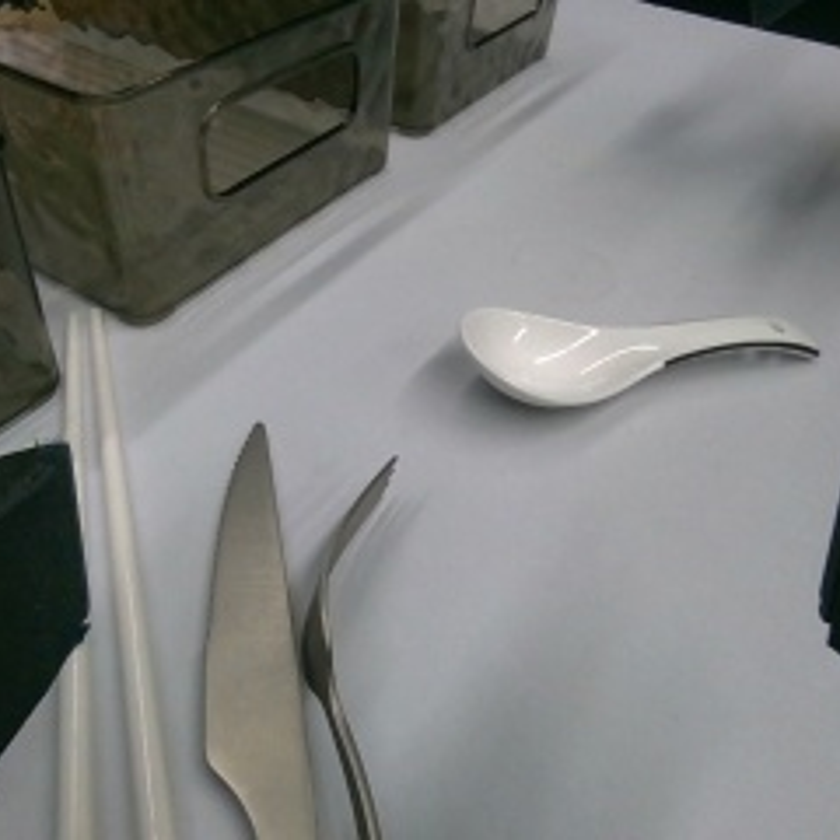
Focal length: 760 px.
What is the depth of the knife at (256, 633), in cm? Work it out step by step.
Actual size ≈ 1.9 cm
Opposite edges: (209, 639), (292, 630)
Size in the image = √((292 − 209)² + (639 − 630)²) = 83 px
Distance = focal length × actual size ÷ size in the image = 760 × 1.9 ÷ 83 = 17.4 cm
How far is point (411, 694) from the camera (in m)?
0.17
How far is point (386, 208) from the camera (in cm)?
31.4
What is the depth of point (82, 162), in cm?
21.2
